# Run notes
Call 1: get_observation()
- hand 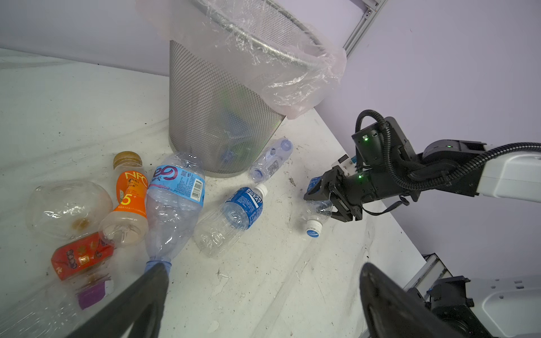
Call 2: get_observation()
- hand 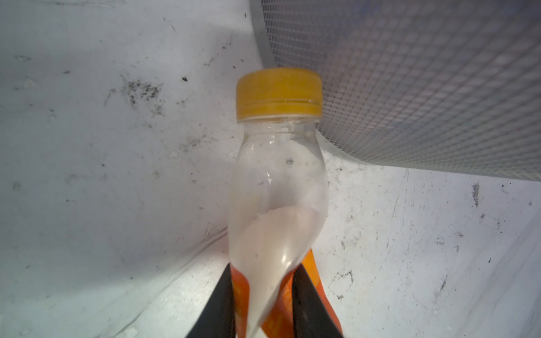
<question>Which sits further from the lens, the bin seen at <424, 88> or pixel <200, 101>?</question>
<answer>Pixel <200, 101></answer>
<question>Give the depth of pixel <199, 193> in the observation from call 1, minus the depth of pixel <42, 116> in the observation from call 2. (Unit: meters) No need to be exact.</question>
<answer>0.25 metres</answer>
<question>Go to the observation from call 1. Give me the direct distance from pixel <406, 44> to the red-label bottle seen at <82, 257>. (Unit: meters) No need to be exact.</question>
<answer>0.93 metres</answer>
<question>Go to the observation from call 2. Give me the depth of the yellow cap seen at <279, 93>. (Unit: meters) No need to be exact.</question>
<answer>0.07 metres</answer>
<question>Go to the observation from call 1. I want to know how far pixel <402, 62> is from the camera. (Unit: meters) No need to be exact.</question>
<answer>0.65 metres</answer>
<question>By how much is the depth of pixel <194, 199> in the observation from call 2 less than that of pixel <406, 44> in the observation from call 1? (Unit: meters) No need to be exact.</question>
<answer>0.52 metres</answer>
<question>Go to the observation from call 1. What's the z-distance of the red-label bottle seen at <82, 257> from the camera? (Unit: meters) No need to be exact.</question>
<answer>0.22 metres</answer>
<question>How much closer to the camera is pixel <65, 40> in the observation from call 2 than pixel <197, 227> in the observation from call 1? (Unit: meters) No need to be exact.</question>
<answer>0.24 metres</answer>
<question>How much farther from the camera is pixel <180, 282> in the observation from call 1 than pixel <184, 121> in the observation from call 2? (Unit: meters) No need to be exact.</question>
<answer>0.17 metres</answer>
